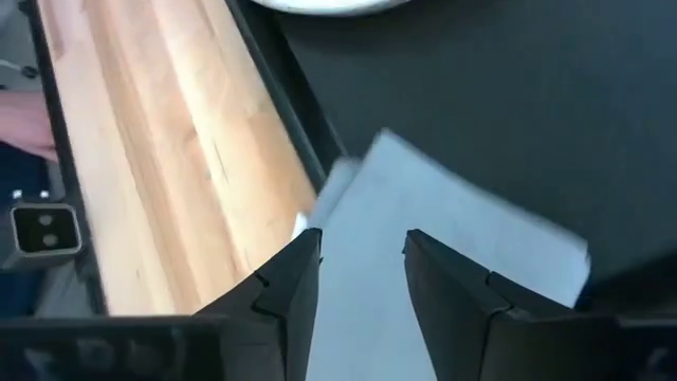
Input: Where along the depth axis is pixel (x=531, y=51), counting from the camera? Say it as you would aloud.
Output: seven inches
Input: Where along the depth axis is pixel (x=593, y=83), counting from the camera? Say it as you would aloud.
Output: seven inches
Input: Where along the depth axis is pixel (x=246, y=291), counting from the camera? Say it as you would aloud.
Output: three inches
Input: Where along the depth axis is pixel (x=233, y=82), counting from the camera? Say it as you would aloud.
Output: ten inches
Input: Where along the depth axis is pixel (x=582, y=227), counting from the camera? Say it as you would aloud.
Output: six inches
